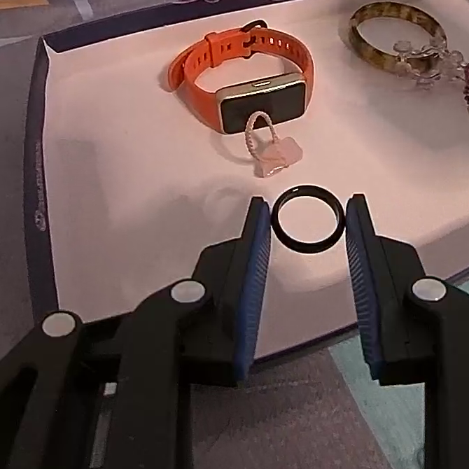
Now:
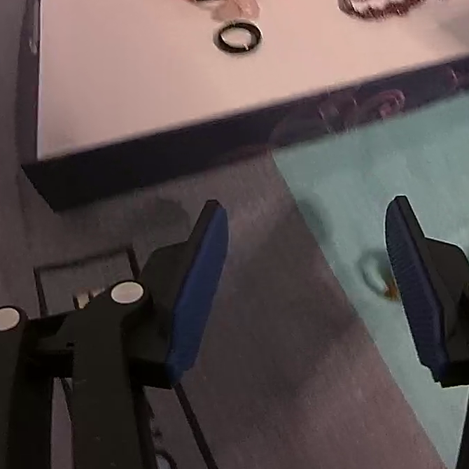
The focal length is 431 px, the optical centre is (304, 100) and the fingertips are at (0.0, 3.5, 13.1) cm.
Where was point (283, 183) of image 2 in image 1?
[342, 383]
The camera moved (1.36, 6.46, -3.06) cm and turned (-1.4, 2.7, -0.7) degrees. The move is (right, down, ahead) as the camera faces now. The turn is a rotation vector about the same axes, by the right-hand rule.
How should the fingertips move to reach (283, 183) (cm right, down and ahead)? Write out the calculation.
In image 1: (342, 383)
Lens distortion: too large to triangulate
Estimated depth ≈ 16.3 cm
Right of the camera = (x - centre x) * depth / focal length = (283 - 304) * 16.3 / 431 = -0.8 cm
Down from the camera = (y - centre y) * depth / focal length = (183 - 100) * 16.3 / 431 = 3.1 cm
Offset = (right, down, depth) - fingertips = (-0.8, 3.1, 16.3) - (0.0, 3.5, 13.1) = (-0.8, -0.4, 3.2) cm
Would the fingertips close on that exact spot? no
